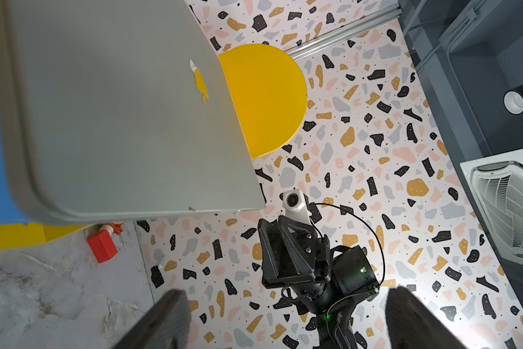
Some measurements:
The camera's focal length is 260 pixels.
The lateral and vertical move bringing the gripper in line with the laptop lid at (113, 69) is 3 inches to the left and 3 inches up.
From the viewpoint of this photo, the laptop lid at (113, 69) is 4 inches away.
